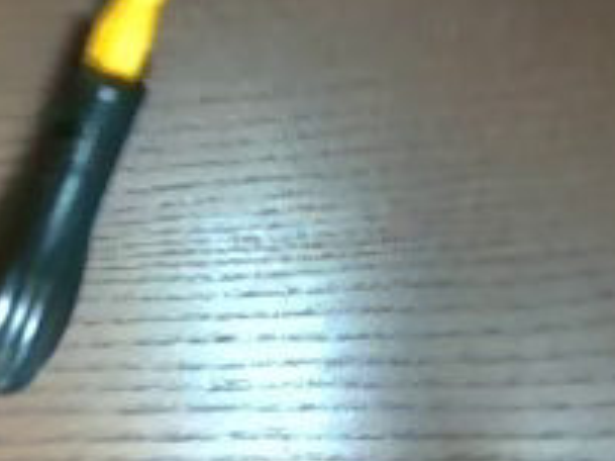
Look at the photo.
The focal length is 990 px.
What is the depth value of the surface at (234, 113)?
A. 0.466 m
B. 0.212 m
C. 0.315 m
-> B
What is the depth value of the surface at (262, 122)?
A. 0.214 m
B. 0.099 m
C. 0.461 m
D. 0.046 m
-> A
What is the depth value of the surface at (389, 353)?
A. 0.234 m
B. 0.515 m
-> A
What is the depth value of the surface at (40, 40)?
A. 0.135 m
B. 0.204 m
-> B
